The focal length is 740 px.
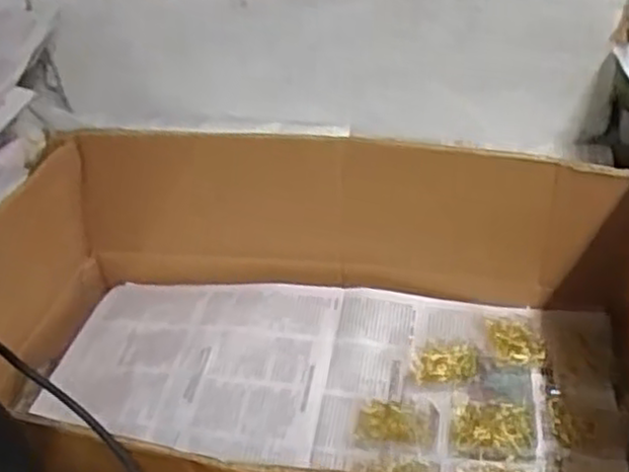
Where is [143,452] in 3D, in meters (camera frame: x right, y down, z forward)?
(-0.106, 0.134, 0.458)

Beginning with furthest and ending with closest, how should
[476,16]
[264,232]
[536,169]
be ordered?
[264,232] → [476,16] → [536,169]

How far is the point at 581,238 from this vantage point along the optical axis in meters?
0.700

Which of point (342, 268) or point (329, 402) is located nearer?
point (329, 402)

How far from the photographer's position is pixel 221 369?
2.418ft

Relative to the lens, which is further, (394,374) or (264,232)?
(264,232)

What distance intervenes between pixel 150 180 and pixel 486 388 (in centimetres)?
40.4

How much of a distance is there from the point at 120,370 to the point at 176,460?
1.030 ft

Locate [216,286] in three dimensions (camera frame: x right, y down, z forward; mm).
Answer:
(-111, 57, 834)

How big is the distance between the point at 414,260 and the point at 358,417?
0.181 meters

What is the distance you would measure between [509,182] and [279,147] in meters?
0.227

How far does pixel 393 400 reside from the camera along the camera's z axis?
2.283 ft

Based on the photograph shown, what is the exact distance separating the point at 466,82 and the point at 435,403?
0.334m

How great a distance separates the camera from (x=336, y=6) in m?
0.747

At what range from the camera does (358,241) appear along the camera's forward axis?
0.783 metres

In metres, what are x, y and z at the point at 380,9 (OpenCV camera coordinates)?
(0.066, -0.227, 0.741)

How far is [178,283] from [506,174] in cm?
40.0

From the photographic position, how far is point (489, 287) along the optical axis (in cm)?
76.9

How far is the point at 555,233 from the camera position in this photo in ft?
2.292

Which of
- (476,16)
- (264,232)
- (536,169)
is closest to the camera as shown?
(536,169)

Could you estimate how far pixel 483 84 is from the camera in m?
0.771

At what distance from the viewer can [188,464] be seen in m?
0.449
